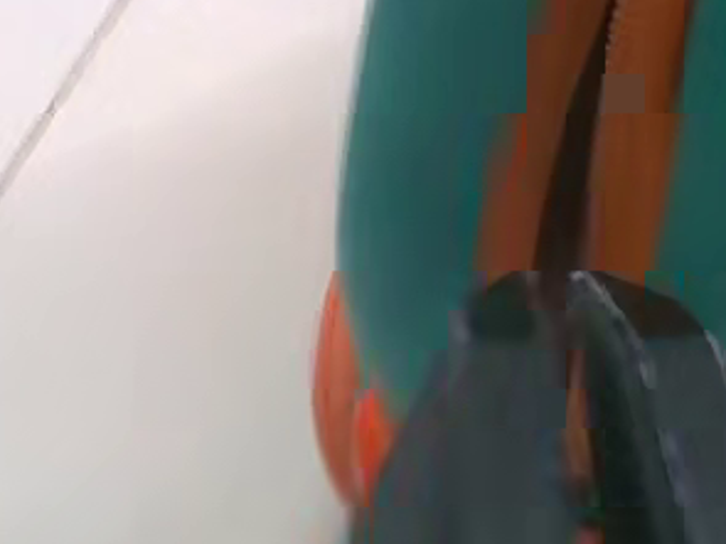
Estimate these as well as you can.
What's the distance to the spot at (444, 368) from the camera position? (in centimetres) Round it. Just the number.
7

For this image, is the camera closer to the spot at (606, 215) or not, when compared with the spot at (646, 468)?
nope

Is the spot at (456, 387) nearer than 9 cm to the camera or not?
yep

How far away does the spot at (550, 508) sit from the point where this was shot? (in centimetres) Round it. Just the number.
6

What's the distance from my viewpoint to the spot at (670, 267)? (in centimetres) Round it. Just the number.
11

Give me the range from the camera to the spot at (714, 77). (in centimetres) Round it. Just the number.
11

